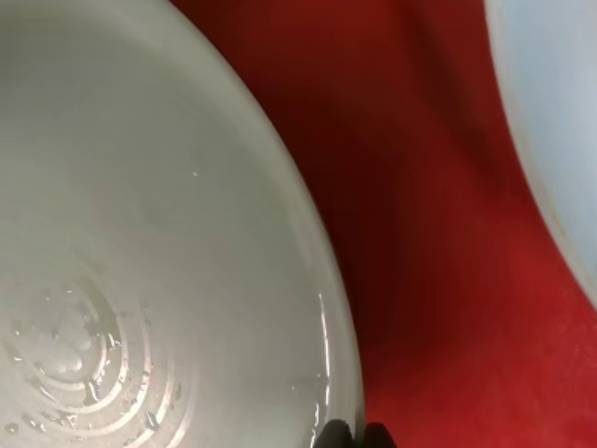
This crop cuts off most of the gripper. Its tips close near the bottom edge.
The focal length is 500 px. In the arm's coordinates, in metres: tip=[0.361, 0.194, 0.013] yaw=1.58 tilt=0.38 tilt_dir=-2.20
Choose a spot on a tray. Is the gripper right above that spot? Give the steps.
Tray: at (436, 265)
Going straight down, the gripper lands at: (376, 406)
Gap right in the picture ≈ 0.012 m
Gap up in the picture ≈ 0.032 m
Picture right, in the arm's axes = (cos(yaw), sin(yaw)) = (cos(1.58), sin(1.58)) = (-0.009, 1.000)
Picture up, in the arm's axes = (-sin(yaw), cos(yaw)) = (-1.000, -0.009)
Move = gap right × picture right + gap up × picture up = 0.012 × (-0.009, 1.000) + 0.032 × (-1.000, -0.009) = (-0.032, 0.012) m
Target = tip + move = (0.361, 0.194) + (-0.032, 0.012) = (0.329, 0.206) m
Distance to move = √((-0.032)² + 0.012²) = 0.034 m
Lined up (within 0.02 m)? 0.034 ≥ 0.02, so no
